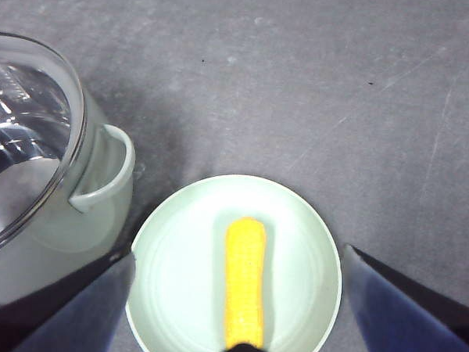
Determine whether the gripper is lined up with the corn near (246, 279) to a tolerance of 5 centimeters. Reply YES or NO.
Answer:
NO
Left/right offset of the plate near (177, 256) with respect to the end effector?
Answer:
Left 6.1 centimeters
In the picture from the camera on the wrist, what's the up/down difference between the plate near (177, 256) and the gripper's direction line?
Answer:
Down 12.6 centimeters
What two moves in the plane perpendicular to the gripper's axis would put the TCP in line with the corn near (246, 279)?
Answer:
Right 0.8 centimeters, down 11.8 centimeters
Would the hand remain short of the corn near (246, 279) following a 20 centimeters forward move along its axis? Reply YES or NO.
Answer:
NO
